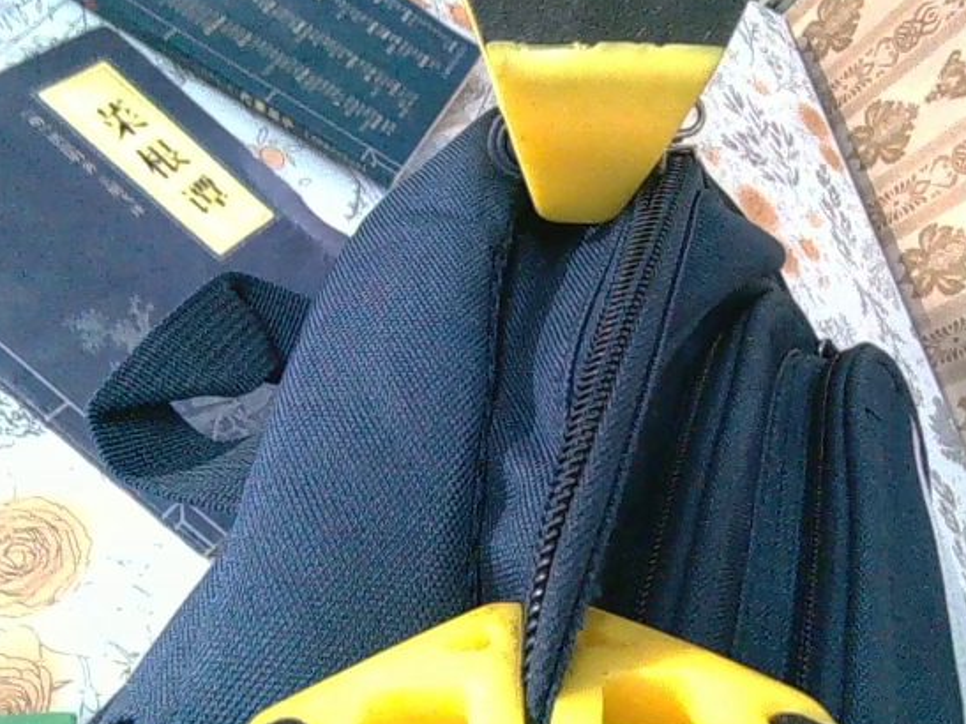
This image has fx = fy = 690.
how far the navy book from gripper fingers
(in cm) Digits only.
24.8
